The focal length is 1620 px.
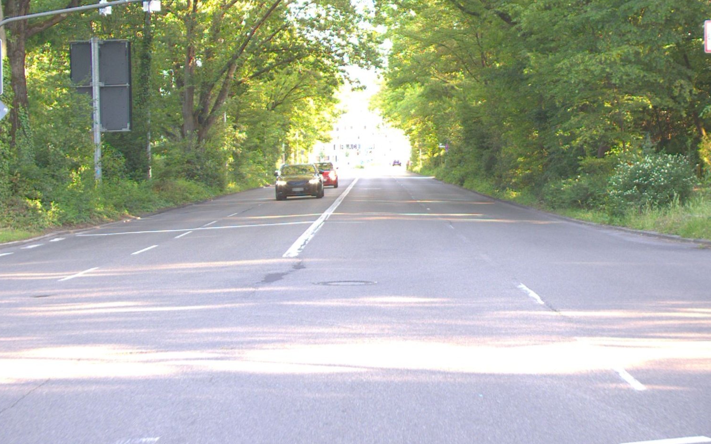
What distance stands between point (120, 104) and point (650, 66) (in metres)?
21.2

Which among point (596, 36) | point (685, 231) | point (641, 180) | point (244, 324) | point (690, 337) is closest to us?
point (690, 337)

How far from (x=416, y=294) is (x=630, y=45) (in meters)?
24.1

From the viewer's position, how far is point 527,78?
173ft

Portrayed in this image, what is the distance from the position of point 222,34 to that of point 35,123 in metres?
35.4

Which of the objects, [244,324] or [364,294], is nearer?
[244,324]

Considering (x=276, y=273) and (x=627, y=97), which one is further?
(x=627, y=97)

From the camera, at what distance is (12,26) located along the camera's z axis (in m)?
36.6

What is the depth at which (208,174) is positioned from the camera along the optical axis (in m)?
78.3

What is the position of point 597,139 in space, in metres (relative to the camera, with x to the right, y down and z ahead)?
(6.43, -2.18, 43.09)

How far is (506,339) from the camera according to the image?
45.4ft

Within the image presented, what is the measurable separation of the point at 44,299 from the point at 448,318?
18.8 feet

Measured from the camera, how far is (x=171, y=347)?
13.8m

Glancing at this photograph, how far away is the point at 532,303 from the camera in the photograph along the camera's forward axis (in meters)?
17.0

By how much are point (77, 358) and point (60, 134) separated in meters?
33.1

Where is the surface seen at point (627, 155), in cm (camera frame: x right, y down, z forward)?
(711, -173, 4230)

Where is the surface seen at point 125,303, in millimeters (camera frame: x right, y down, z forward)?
(-2552, 905, 18083)

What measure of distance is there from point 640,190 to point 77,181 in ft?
52.4

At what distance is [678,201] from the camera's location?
35362 millimetres

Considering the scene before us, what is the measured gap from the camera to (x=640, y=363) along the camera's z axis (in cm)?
1223

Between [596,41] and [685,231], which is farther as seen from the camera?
[596,41]

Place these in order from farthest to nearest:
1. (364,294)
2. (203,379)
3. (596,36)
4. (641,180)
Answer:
(596,36) → (641,180) → (364,294) → (203,379)

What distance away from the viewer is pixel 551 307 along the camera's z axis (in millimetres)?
16519
